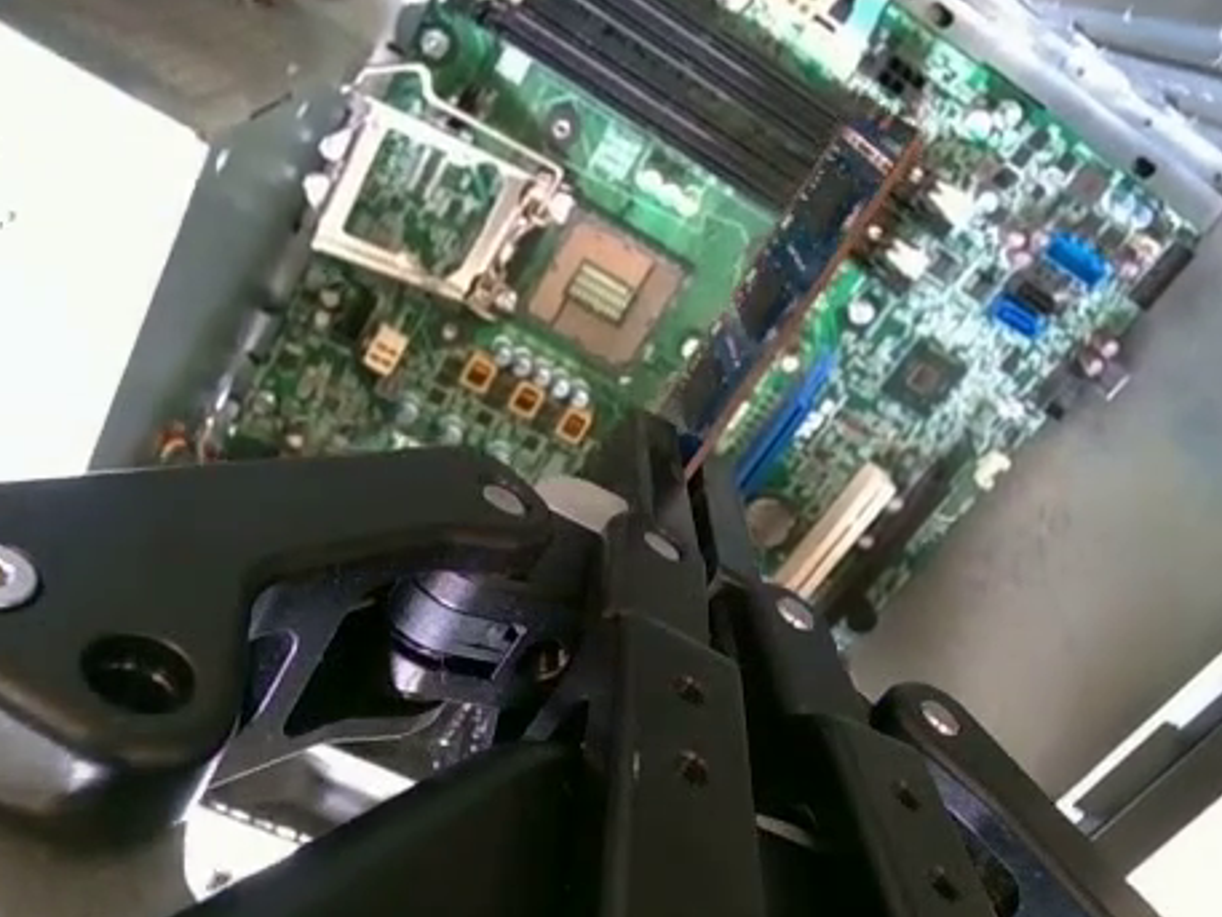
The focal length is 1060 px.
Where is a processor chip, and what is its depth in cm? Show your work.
Location: (608, 287)
Edge pixels: (554, 258), (656, 322)
Size in the image = √((656 - 554)² + (322 - 258)²) = 120 px
Actual size ≈ 3.9 cm
Distance = focal length · actual size / size in the image = 1060 · 3.9 / 120 = 34.5 cm
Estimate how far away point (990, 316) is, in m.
0.35
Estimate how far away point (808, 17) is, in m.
0.30
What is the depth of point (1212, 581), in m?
0.28
